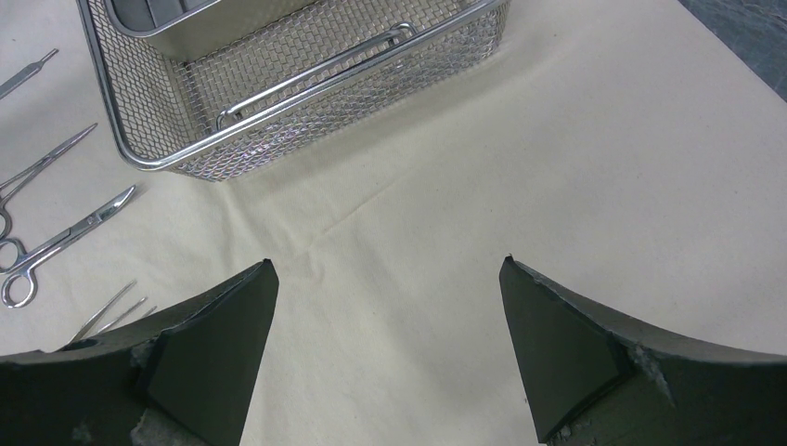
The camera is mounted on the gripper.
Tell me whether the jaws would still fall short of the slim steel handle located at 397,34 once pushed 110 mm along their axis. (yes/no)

yes

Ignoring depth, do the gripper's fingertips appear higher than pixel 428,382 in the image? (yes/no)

yes

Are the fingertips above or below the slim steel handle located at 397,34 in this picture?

below

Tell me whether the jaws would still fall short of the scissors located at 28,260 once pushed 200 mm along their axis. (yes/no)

no

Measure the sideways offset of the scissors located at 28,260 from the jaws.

11.0 in left

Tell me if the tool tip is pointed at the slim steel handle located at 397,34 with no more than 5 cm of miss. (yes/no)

yes

